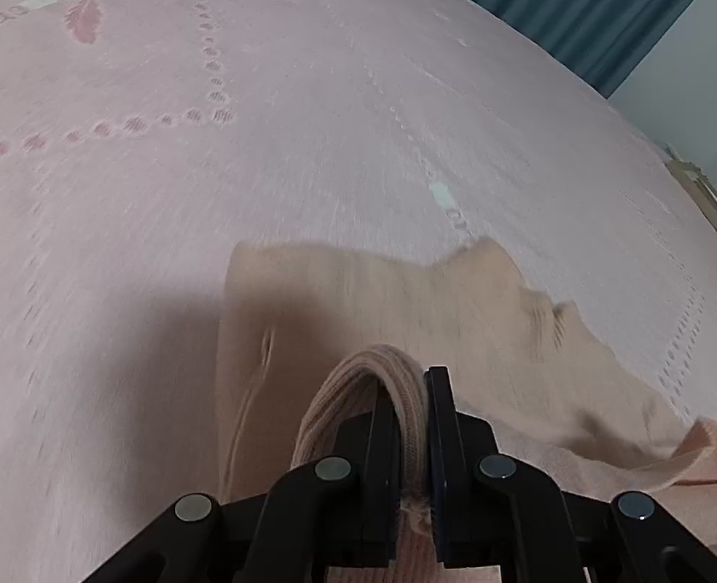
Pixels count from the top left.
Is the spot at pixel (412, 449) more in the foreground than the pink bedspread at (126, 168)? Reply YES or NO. YES
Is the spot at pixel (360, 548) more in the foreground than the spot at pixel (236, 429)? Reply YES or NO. YES
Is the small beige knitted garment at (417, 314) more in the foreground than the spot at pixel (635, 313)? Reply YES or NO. YES
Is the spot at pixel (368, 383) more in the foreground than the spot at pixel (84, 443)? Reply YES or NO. YES
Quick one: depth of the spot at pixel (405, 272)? 289 mm
